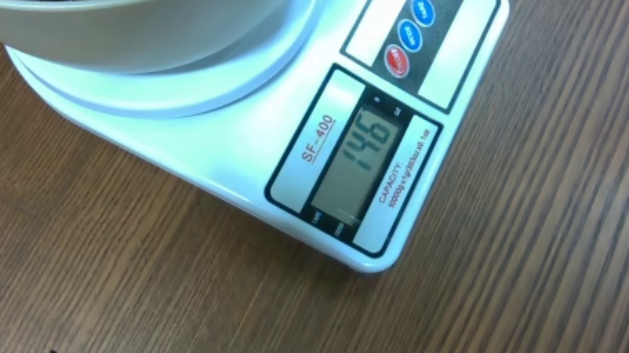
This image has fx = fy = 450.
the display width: 0.019 metres
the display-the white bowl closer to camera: the white bowl
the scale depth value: 0.187 metres
